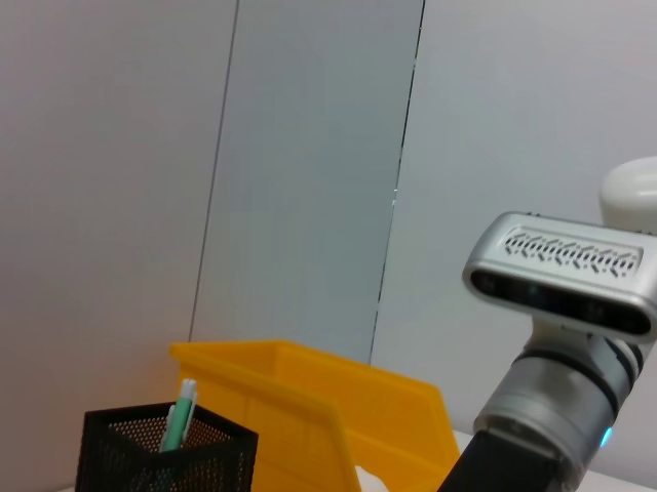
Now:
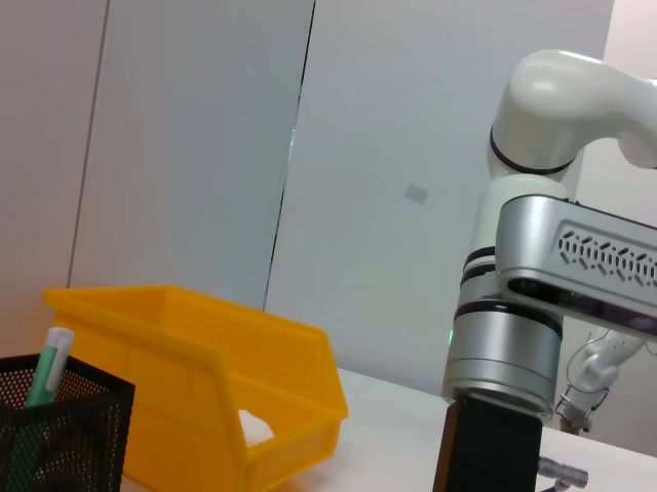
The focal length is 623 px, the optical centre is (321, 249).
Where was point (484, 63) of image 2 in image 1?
[591, 113]
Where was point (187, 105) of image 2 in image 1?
[297, 168]
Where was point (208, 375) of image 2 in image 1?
[325, 428]
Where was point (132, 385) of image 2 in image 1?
[256, 434]
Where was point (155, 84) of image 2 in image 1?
[268, 151]
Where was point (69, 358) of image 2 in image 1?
[196, 407]
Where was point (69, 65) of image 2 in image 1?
[194, 137]
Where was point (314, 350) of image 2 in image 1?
[427, 406]
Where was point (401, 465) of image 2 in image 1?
out of view
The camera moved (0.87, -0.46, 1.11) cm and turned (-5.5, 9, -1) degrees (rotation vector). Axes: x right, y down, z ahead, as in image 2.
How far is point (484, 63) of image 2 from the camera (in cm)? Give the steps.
Match in image 1: (591, 113)
Lens distortion: small
Without the rotation = (591, 113) rotated by (5.5, -9, 1) degrees = (489, 62)
Shift in x = 489 − 484 = 5 px, too small to triangulate
Estimated depth ≈ 85.0 cm
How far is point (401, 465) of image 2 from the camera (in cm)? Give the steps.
Match in image 1: out of view, so can't triangulate
Estimated depth ≈ 59.1 cm
